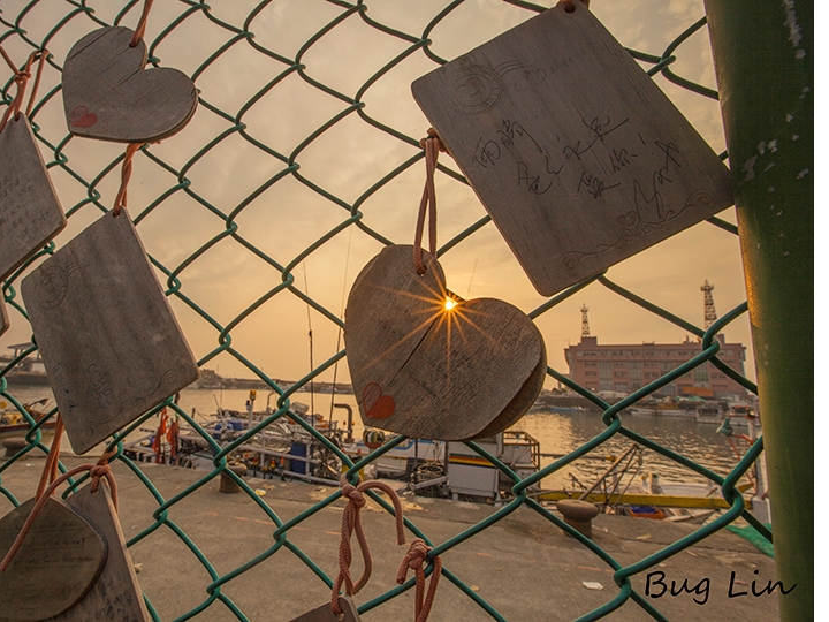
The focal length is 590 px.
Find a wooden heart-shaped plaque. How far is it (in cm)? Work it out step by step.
Position in the image: (436, 354)
Endpoints: (349, 298), (526, 409)
Apparent size = sqrt((526 - 349)^2 + (409 - 298)^2) = 209 px
Physical size: about 10.0 cm
Distance from the camera = focal length * physical size / apparent size = 590 * 10.0 / 209 = 28.2 cm
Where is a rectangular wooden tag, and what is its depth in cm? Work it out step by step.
Position in the image: (105, 332)
Endpoints: (91, 226), (119, 429)
Apparent size = sqrt((119 - 91)^2 + (429 - 226)^2) = 205 px
Physical size: about 12.5 cm
Distance from the camera = focal length * physical size / apparent size = 590 * 12.5 / 205 = 36.0 cm
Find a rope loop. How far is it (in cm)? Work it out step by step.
Position in the image: (427, 198)
Endpoints: (421, 274), (434, 129)
Apparent size = sqrt((434 - 421)^2 + (274 - 129)^2) = 146 px
Physical size: about 7.6 cm
Distance from the camera = focal length * physical size / apparent size = 590 * 7.6 / 146 = 30.7 cm
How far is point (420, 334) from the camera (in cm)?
28.9
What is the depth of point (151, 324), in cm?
34.7
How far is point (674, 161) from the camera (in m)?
0.271
